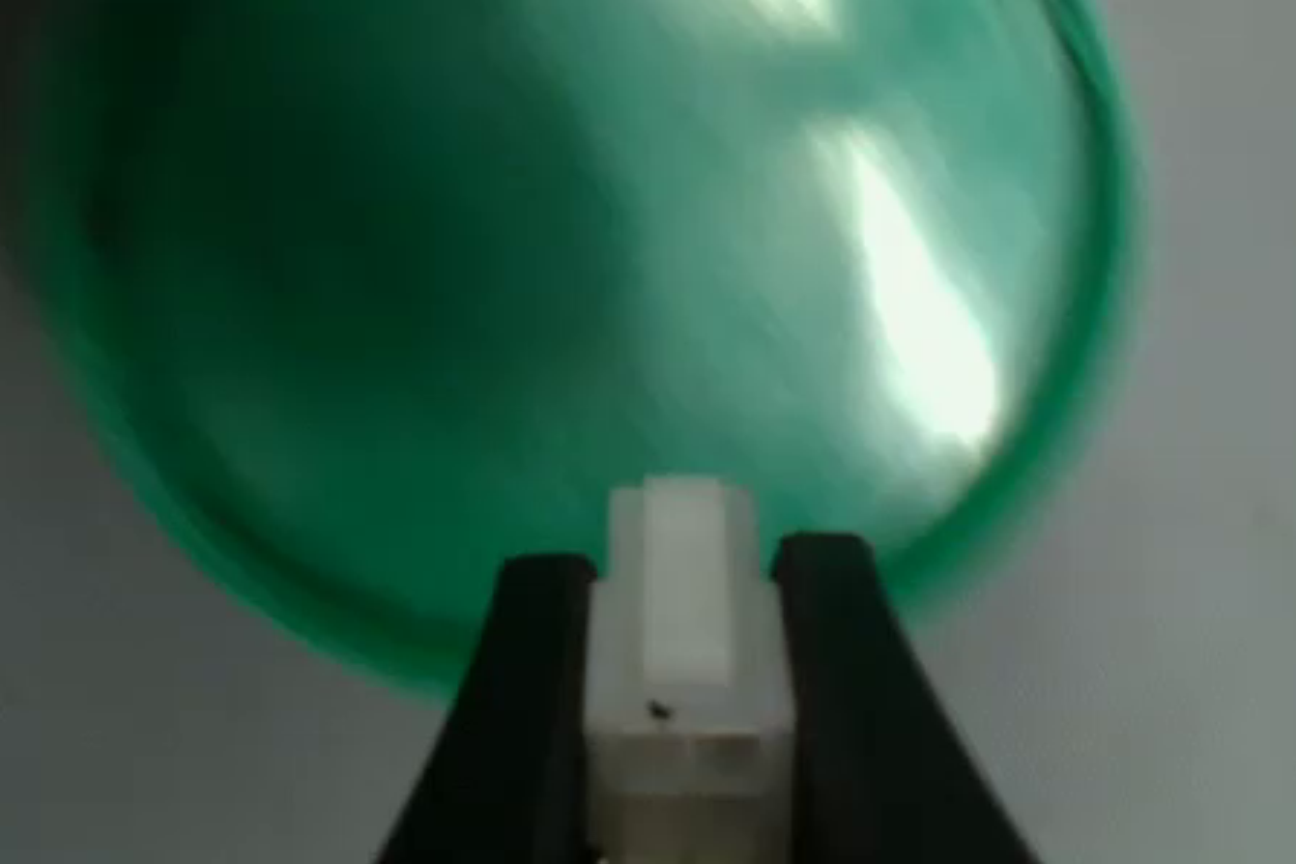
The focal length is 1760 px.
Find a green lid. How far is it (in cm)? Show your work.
Location: (575, 97)
Edge pixels: (33, 251), (1102, 50)
Apparent span = sqrt((1102 - 33)^2 + (251 - 50)^2) = 1088 px
True span ≈ 9.0 cm
Distance = focal length * true span / apparent span = 1760 * 9.0 / 1088 = 14.6 cm
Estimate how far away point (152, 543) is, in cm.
15.8
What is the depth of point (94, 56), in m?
0.139
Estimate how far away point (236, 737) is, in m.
0.167
